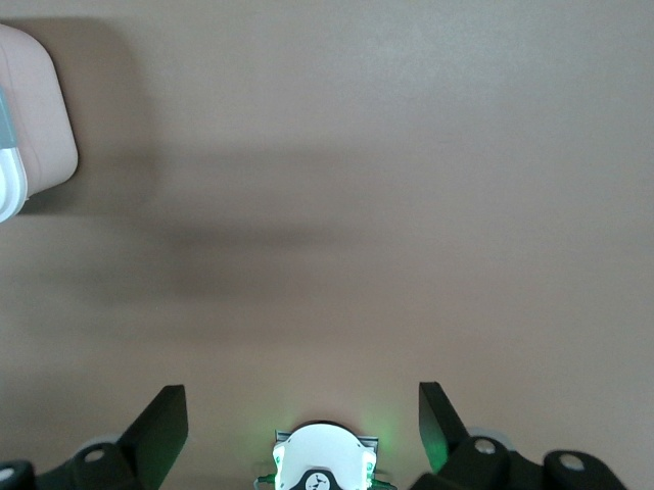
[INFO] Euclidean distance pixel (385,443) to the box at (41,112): 72.9 centimeters
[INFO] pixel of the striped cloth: Not visible
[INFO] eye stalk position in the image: Not in this picture
